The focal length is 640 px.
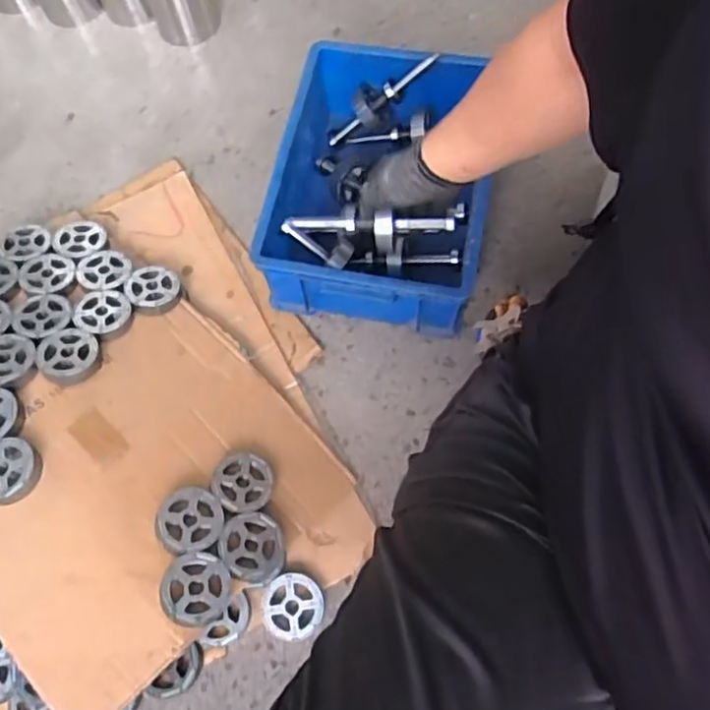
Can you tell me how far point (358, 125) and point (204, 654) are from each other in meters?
0.820

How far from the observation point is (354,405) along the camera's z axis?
918mm

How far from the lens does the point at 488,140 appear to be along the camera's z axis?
1.877ft

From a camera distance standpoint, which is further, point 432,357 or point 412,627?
point 432,357

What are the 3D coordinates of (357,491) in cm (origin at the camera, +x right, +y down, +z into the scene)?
(0.3, 18.5, 86.9)

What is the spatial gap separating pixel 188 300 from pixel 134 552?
1.227ft

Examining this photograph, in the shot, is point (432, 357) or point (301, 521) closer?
point (301, 521)

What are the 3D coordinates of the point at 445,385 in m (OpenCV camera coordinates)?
(0.131, 0.045, 0.925)

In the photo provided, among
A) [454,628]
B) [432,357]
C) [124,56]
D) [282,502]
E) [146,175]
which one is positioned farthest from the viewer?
[124,56]

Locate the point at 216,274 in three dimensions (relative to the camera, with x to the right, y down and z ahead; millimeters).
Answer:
(-215, -125, 997)

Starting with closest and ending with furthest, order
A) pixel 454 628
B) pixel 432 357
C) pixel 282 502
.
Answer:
1. pixel 454 628
2. pixel 282 502
3. pixel 432 357

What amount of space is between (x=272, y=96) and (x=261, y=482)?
71.0cm

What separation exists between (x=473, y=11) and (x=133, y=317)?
84.3 centimetres

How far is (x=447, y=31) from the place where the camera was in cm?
118.7

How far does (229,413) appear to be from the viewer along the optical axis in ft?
2.844

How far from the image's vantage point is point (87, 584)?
0.724m

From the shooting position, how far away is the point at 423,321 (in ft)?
3.029

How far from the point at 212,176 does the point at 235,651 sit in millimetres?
746

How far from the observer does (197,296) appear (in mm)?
976

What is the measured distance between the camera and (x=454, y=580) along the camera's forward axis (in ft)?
1.298

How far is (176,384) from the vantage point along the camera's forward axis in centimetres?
86.9

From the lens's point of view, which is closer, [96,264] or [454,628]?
[454,628]

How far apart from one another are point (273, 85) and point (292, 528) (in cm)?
79.0
